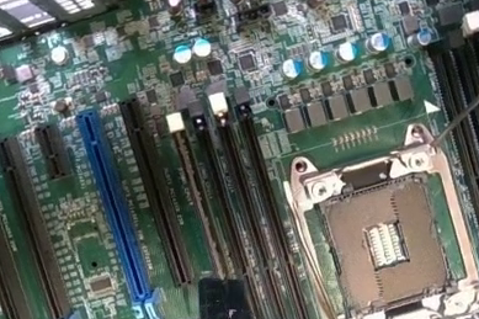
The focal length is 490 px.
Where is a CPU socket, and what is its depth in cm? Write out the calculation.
Position in the image: (389, 244)
Edges: (304, 257), (463, 213)
Apparent size = sqrt((463 - 304)**2 + (257 - 213)**2) = 165 px
Actual size ~ 7.8 cm
Distance from the camera = focal length * actual size / apparent size = 490 * 7.8 / 165 = 23.2 cm
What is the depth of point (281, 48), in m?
0.225
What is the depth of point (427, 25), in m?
0.223
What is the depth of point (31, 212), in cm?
22.6
